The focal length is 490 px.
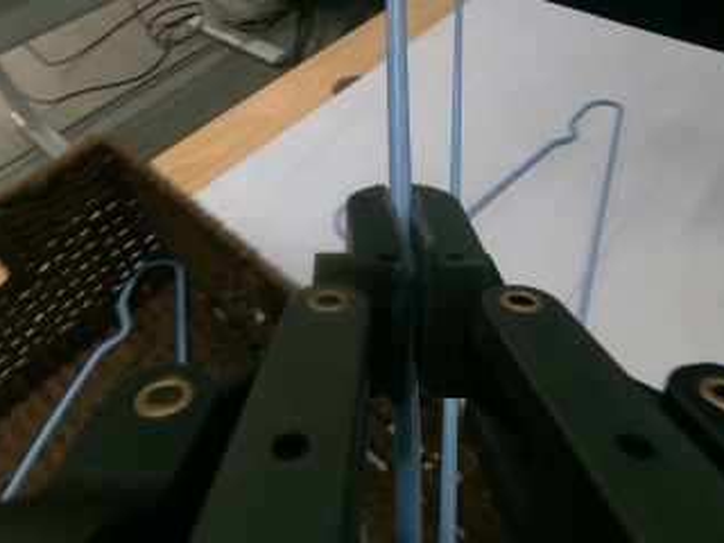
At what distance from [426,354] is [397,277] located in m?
0.015

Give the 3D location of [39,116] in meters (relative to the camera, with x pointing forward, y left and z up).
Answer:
(1.564, 1.031, 0.496)

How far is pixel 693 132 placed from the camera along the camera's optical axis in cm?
43.2

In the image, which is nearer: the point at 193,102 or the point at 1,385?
the point at 1,385

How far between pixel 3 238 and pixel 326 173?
0.795 feet

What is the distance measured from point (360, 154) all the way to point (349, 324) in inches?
15.15

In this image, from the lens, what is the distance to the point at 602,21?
21.52 inches

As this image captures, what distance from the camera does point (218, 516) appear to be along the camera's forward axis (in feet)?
0.151

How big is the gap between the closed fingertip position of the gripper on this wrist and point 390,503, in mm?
204

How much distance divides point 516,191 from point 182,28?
6.715 feet

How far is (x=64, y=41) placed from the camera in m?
1.991

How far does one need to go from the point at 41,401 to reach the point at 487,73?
48.2cm

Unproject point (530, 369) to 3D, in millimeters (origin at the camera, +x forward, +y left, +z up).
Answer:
(65, -22, -13)

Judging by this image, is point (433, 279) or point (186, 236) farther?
point (186, 236)

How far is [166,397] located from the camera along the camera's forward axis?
0.214ft

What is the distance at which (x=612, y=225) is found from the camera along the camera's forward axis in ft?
1.237

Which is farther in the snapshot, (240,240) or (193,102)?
(193,102)

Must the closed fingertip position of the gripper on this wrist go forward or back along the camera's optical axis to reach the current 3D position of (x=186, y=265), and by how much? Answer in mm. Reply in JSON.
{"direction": "forward", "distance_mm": 232}

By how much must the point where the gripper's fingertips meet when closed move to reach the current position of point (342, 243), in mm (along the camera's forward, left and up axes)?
(276, 20, 17)

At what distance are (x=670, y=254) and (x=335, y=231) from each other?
251 mm

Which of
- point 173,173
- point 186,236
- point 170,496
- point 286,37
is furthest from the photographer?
point 286,37

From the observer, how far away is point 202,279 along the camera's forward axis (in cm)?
32.6

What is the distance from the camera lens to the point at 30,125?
1564 millimetres

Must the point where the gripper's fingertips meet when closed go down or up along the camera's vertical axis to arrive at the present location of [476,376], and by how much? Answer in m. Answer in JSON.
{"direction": "down", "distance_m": 0.023}

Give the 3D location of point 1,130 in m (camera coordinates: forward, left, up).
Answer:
(1.640, 1.210, 0.474)

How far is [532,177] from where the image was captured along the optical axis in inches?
16.24

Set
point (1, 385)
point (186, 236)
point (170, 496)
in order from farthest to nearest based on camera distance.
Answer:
1. point (1, 385)
2. point (186, 236)
3. point (170, 496)
